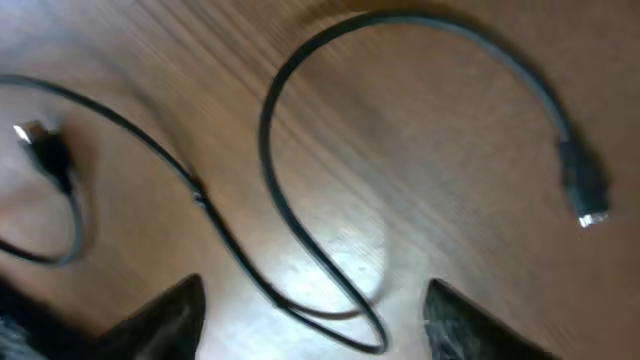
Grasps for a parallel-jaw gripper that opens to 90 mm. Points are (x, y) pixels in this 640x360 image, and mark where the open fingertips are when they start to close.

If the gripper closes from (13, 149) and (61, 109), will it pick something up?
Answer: No

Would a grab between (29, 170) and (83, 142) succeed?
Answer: Yes

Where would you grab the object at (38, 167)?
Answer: [[28, 166], [82, 145]]

